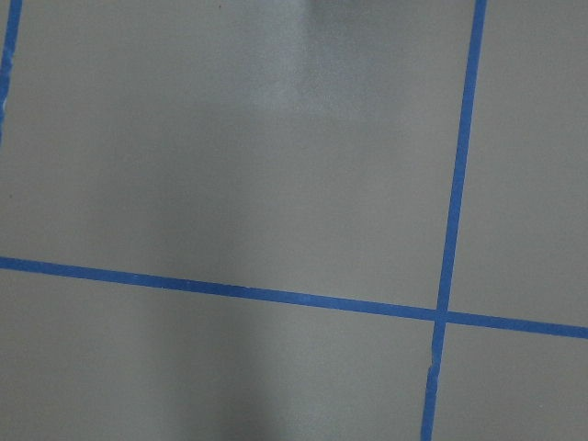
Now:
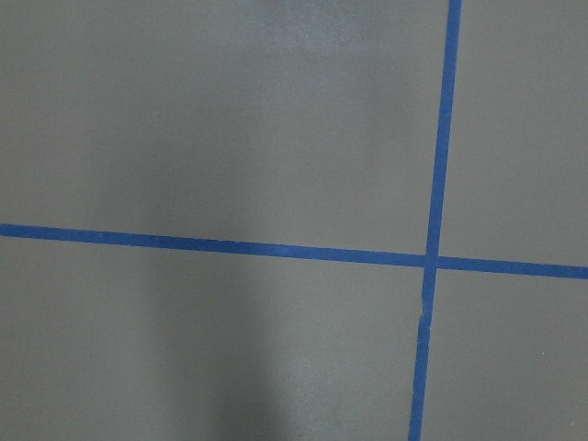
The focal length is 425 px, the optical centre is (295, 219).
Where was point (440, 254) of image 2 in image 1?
[450, 309]
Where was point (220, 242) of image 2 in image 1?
[245, 287]
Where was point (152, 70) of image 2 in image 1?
[191, 126]
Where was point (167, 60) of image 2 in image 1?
[206, 117]
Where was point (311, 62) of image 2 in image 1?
[338, 127]
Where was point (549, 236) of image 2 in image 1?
[552, 297]
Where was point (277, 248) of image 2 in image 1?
[298, 296]
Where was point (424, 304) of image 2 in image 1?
[434, 355]
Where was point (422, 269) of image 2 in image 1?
[432, 323]
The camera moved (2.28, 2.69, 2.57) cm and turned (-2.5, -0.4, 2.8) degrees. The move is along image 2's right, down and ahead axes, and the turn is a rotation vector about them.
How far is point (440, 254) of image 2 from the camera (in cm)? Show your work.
Same point in image 1: (450, 309)
Lens distortion: small
With the camera's turn undone = (450, 309) rotated by (2.5, 0.4, -2.8) degrees = (456, 282)
Shift in y = 282 - 254 = 28 px
Pixels from centre = 282 - 219 = 63 px
Depth = (focal length * move down - pixels from centre * move ahead) / shift = (425 * 2.69 - 63 * 2.57) / 28 = (1143.25 - 161.91) / 28 = 981.34 / 28 = 35.0 cm
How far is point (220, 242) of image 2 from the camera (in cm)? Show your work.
Same point in image 1: (245, 287)
Lens distortion: small
With the camera's turn undone = (245, 287) rotated by (2.5, 0.4, -2.8) degrees = (251, 270)
Shift in x = 251 - 220 = 31 px
Pixels from centre = 251 - 295 = -44 px
Depth = (focal length * move right - pixels from centre * move ahead) / shift = (425 * 2.28 - (-44) * 2.57) / 31 = (969 - (-113.08)) / 31 = 1082.08 / 31 = 34.9 cm
